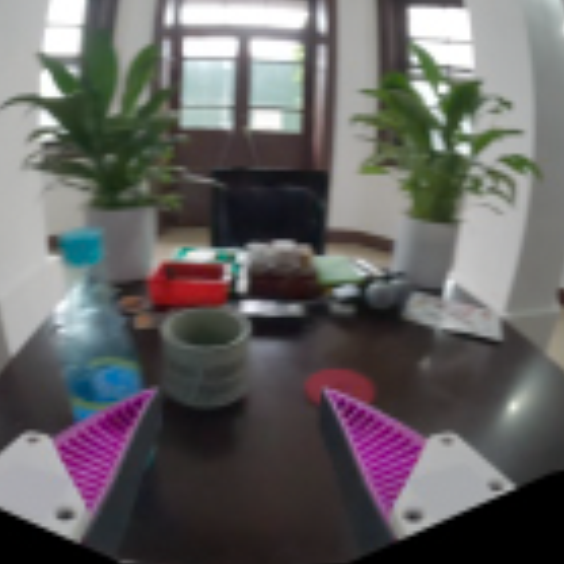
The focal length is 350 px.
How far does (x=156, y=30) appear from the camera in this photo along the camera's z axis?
2.858 m

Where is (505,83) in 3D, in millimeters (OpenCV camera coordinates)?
(784, -631, 858)

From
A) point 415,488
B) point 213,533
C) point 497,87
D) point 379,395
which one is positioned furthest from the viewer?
point 497,87

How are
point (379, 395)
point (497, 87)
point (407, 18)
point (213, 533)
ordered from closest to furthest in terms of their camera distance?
point (213, 533) → point (379, 395) → point (497, 87) → point (407, 18)

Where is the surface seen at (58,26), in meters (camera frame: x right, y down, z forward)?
(-2.138, -2.522, 2.263)

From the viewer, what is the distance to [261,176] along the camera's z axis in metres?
1.031

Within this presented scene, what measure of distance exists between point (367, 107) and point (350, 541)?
3.721 metres

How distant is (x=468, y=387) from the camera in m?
0.285

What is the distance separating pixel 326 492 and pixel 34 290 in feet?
4.021

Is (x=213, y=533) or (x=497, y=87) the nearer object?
(x=213, y=533)

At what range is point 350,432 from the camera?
0.118 meters

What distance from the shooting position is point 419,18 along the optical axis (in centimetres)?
277.4

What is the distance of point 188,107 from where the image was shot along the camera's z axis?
3.477m

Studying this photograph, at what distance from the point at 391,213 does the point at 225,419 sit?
3573 mm

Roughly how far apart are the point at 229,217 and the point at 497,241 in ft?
2.826

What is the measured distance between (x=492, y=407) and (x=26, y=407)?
383mm

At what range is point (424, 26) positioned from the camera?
2781mm

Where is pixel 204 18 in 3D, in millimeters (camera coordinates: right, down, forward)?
(-779, -2955, 3102)

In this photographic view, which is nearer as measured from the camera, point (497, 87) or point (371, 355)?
point (371, 355)

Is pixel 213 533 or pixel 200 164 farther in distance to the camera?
pixel 200 164

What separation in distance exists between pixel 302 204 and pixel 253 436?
0.864 metres

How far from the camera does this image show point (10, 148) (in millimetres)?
767

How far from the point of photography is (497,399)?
0.263 meters
